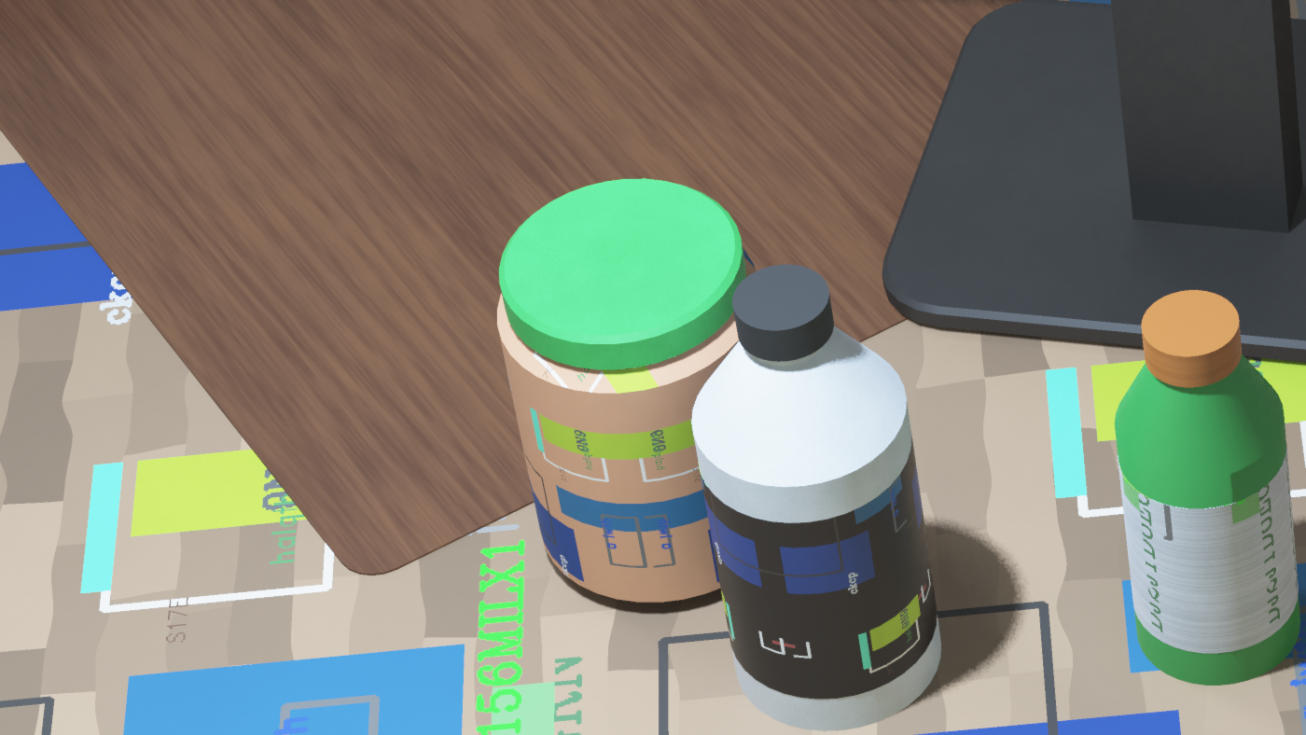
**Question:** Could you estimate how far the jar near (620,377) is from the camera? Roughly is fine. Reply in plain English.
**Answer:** Around 6 feet.

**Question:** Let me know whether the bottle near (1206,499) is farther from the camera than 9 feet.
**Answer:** No.

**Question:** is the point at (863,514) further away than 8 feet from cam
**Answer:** No.

